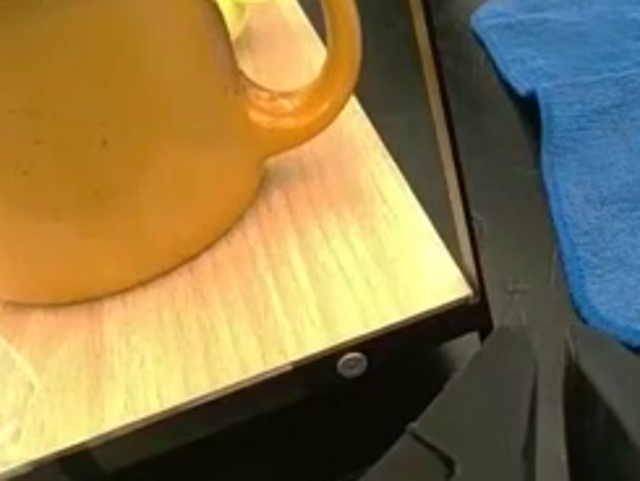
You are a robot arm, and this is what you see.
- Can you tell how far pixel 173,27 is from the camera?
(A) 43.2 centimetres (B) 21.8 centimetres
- B
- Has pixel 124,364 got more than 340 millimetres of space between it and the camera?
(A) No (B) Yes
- A
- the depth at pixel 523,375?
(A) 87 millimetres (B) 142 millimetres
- A
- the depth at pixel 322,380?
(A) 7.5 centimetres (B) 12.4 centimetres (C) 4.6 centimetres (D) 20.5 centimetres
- D
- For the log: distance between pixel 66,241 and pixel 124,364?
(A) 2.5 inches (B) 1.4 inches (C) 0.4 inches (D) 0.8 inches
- B
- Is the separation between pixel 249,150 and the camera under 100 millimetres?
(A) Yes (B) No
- B
